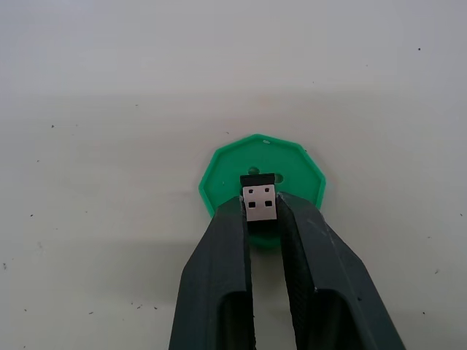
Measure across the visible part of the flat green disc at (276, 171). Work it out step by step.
Physical span ≈ 4.6 cm
Edges: (203, 177), (318, 169)
Span in the image = √((318 - 203)² + (177 - 169)²) = 115 px
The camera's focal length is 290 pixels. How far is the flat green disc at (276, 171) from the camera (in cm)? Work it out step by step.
Depth = focal length · physical span / span in the image = 290 · 4.6 / 115 = 11.6 cm
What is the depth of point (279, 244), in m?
0.10
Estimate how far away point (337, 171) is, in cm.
12.3
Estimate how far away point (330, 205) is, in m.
0.11
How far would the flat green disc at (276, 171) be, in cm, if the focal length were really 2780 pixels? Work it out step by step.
Depth = focal length · physical span / span in the image = 2780 · 4.6 / 115 = 111.2 cm
